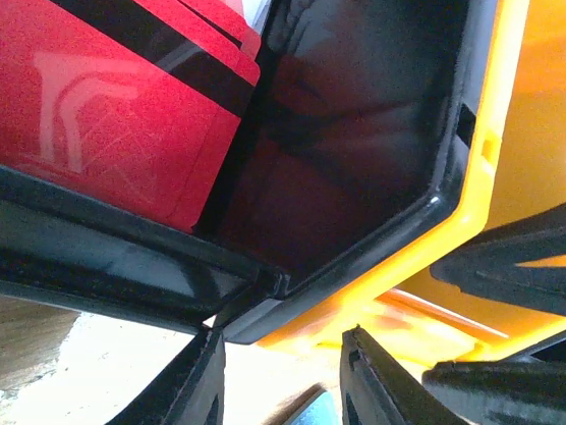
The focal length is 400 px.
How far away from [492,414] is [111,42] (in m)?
0.137

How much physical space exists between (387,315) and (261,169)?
0.054 meters

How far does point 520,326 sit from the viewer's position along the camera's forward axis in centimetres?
15.2

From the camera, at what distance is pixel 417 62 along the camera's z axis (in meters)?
0.082

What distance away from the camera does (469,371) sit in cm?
10.0

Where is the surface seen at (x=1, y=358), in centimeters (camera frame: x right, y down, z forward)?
(-6.8, 3.5, 9.4)

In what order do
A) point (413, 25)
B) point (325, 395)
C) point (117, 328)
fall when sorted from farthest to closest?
point (325, 395), point (117, 328), point (413, 25)

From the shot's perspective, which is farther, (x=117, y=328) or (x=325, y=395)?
(x=325, y=395)

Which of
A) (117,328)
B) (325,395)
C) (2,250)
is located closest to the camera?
(2,250)

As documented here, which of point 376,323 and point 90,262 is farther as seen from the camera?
point 376,323

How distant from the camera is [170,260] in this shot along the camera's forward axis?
0.075 m

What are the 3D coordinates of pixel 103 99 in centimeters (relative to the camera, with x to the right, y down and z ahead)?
(-4.7, -3.0, 10.3)

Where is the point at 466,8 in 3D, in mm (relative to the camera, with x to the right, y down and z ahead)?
(35, -39, 76)

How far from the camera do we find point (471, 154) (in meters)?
0.075

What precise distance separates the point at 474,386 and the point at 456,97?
71 mm

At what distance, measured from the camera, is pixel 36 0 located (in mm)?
89

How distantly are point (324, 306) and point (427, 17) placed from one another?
0.067 metres

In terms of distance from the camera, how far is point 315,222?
9.0 centimetres

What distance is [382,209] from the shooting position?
78mm

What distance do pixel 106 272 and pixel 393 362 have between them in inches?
2.20

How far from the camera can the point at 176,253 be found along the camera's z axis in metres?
0.073

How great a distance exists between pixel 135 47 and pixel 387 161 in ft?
0.238
